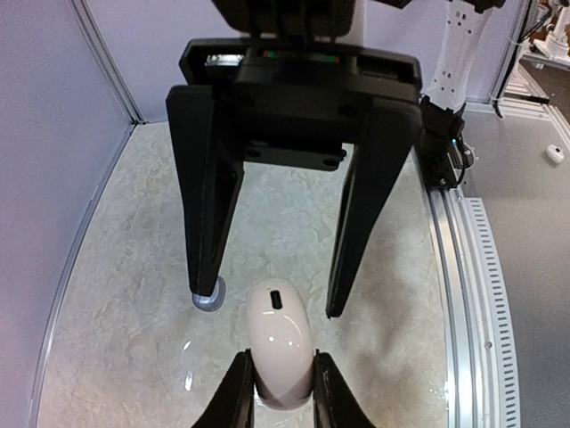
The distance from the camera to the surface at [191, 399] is thirty-eight centimetres.
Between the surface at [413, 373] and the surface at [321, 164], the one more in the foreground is the surface at [321, 164].
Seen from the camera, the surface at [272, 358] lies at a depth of eight centimetres.
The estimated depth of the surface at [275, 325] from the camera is nine centimetres.
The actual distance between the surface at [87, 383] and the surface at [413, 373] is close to fifty-three centimetres.
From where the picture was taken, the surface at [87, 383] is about thirty-nine centimetres away.
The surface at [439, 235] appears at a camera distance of forty-eight centimetres.
